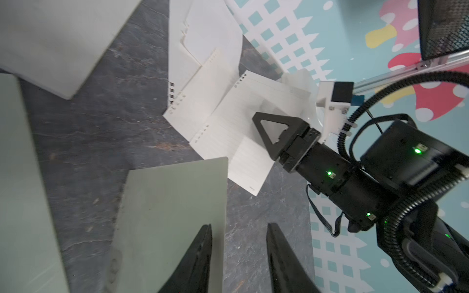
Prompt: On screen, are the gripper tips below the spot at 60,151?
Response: yes

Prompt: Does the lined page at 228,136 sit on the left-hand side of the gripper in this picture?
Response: yes

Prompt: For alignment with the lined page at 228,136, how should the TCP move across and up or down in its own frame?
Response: 1.4 cm to the left, 3.9 cm down

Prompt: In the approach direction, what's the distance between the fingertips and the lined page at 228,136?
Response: 20.9 cm

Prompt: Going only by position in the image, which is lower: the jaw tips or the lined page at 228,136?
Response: the jaw tips

